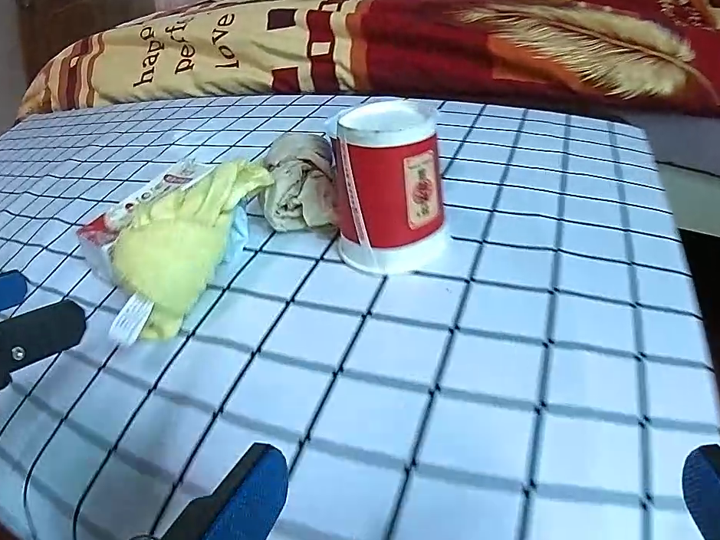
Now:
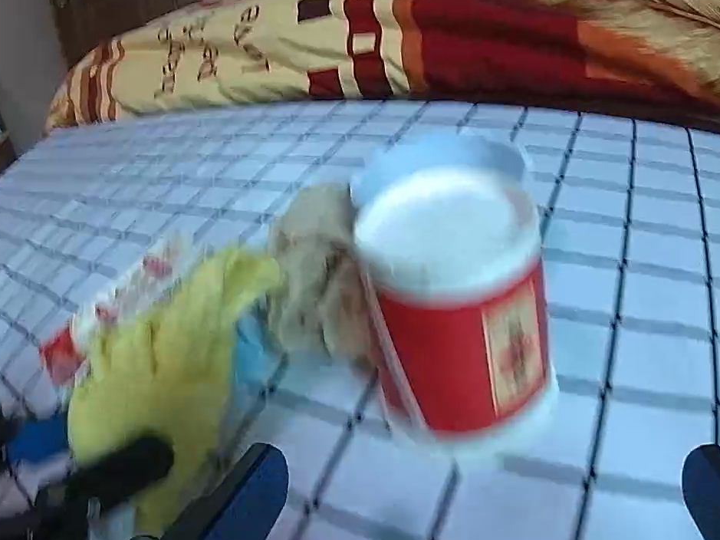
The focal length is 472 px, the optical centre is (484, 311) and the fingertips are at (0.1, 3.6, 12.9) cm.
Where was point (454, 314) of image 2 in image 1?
[389, 151]
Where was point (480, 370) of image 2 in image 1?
[402, 196]
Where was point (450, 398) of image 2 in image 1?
[384, 216]
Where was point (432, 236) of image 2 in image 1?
[379, 119]
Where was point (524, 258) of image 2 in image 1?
[426, 134]
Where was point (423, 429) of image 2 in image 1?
[366, 246]
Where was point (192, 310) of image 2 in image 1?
[210, 190]
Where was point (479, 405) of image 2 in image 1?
[400, 222]
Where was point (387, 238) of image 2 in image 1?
[354, 126]
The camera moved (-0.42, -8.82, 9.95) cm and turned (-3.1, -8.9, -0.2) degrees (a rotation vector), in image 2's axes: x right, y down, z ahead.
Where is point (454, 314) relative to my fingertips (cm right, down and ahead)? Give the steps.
Same point in image 1: (389, 151)
Lens distortion: small
With the camera's turn undone = (389, 151) rotated by (3.1, 8.9, 0.2) degrees = (463, 125)
Parallax in y = 125 - 314 = -189 px
Pixels from centre = 125 - 311 = -186 px
Depth = (focal length * move down - pixels from centre * move ahead) / parallax = (472 * (-8.82) - (-186) * 9.95) / (-189) = (-4163.04 - (-1850.7)) / (-189) = -2312.34 / (-189) = 12.2 cm
Right of the camera = (x - centre x) * depth / focal length = (454 - 484) * 12.2 / 472 = -0.8 cm
Down from the camera = (y - centre y) * depth / focal length = (314 - 311) * 12.2 / 472 = 0.1 cm
From the fingertips = (right, down, depth) - fingertips = (-0.8, 0.1, 12.2) - (0.1, 3.6, 12.9) = (-0.9, -3.5, -0.7) cm
Is that point where the fingertips would close? no
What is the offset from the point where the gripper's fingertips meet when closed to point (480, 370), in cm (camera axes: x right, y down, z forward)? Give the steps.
Same point in image 1: (402, 196)
Lens distortion: small
With the camera's turn undone = (402, 196) rotated by (3.1, 8.9, 0.2) degrees = (476, 170)
Parallax in y = 170 - 370 = -200 px
Pixels from centre = 170 - 311 = -141 px
Depth = (focal length * move down - pixels from centre * move ahead) / parallax = (472 * (-8.82) - (-141) * 9.95) / (-200) = (-4163.04 - (-1402.95)) / (-200) = -2760.09 / (-200) = 13.8 cm
Right of the camera = (x - centre x) * depth / focal length = (480 - 484) * 13.8 / 472 = -0.1 cm
Down from the camera = (y - centre y) * depth / focal length = (370 - 311) * 13.8 / 472 = 1.7 cm
From the fingertips = (right, down, depth) - fingertips = (-0.1, 1.7, 13.8) - (0.1, 3.6, 12.9) = (-0.2, -1.9, 0.9) cm
Is that point where the fingertips would close? maybe
